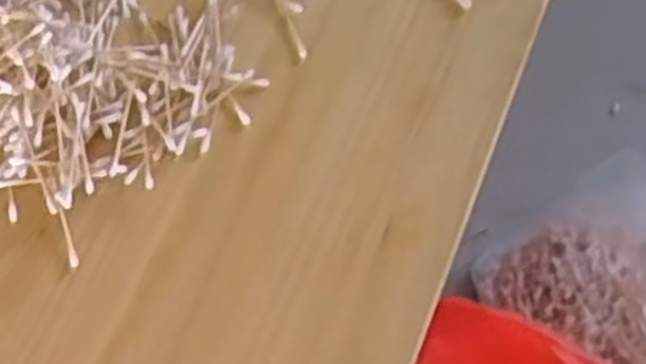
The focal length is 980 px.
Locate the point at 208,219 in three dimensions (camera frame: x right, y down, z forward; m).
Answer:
(-0.069, 0.023, 0.589)

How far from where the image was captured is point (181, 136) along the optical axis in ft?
1.996

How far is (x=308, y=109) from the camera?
63.6cm

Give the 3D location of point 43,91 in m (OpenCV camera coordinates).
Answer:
(-0.174, -0.057, 0.604)

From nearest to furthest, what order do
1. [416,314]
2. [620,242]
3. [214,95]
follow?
[416,314] → [214,95] → [620,242]

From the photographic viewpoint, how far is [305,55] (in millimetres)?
649

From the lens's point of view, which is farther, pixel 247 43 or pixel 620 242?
pixel 620 242

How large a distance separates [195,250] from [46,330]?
0.316 ft

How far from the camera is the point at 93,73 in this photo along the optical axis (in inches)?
24.26

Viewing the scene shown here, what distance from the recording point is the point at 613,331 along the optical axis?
101.6cm

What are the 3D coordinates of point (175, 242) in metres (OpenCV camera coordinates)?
(-0.088, 0.036, 0.581)

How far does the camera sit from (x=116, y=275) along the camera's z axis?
57.1 cm

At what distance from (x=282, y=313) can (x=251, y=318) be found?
0.018 meters

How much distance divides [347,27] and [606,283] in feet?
1.635

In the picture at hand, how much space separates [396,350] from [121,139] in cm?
21.2

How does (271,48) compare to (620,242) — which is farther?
(620,242)

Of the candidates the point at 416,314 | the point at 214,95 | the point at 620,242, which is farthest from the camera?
the point at 620,242

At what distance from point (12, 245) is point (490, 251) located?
0.631 meters

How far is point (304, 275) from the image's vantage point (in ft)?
1.896

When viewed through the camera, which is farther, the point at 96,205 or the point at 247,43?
the point at 247,43

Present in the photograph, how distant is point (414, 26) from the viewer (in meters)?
0.671

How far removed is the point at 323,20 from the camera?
0.663 m

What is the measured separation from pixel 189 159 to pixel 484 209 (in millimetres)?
682
